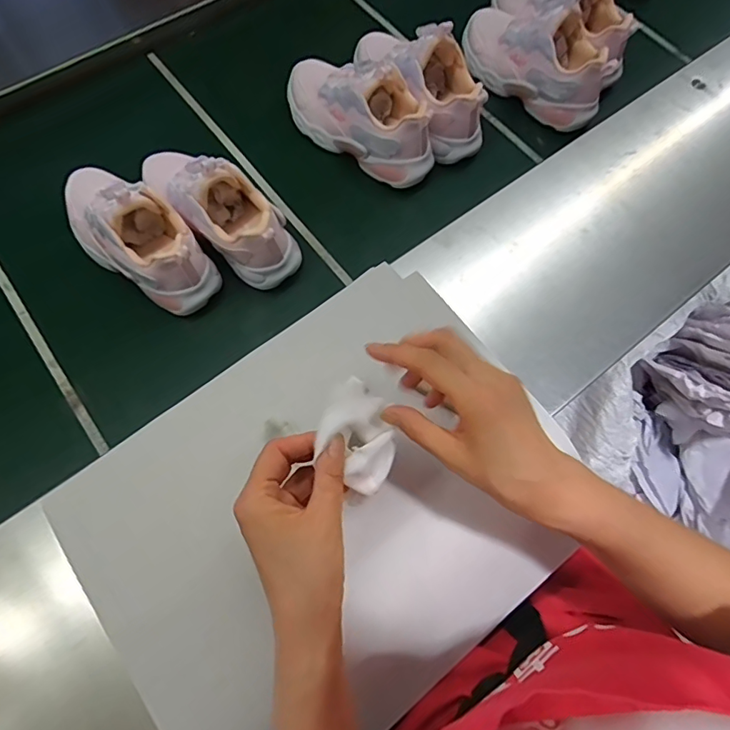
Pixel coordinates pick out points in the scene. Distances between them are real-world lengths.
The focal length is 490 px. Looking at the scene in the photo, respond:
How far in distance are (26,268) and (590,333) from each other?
0.64 meters

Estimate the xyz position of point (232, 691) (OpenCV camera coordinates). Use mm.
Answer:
(-99, 245, 367)

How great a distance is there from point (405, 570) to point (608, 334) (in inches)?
13.07

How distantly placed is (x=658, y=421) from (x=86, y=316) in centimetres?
77.9

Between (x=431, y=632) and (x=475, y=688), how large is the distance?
0.05 m

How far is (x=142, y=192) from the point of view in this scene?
19.72 inches

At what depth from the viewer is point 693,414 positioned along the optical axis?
0.65 metres

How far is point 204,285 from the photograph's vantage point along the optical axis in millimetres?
527

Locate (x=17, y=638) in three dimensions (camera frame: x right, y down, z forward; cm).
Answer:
(-68.4, 53.9, 96.4)

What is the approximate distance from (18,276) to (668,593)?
0.69 meters

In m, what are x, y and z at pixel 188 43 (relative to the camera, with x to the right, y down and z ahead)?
(-0.259, -0.472, 0.718)

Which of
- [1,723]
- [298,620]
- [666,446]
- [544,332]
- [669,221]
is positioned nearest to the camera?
[298,620]

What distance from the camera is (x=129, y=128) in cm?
64.8

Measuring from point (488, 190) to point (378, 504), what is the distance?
45.9 cm

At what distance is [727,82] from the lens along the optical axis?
2.162 ft

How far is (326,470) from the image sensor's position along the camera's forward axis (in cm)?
30.4

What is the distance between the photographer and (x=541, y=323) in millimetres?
526

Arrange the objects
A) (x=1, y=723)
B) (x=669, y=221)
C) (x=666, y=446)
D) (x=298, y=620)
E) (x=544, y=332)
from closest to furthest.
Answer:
1. (x=298, y=620)
2. (x=544, y=332)
3. (x=669, y=221)
4. (x=666, y=446)
5. (x=1, y=723)

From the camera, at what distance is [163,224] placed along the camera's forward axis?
543 millimetres

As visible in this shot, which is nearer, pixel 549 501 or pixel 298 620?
pixel 298 620

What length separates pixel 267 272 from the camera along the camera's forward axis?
53.9 cm

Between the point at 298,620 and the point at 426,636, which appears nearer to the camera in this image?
the point at 298,620

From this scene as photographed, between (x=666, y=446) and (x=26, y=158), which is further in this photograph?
(x=666, y=446)
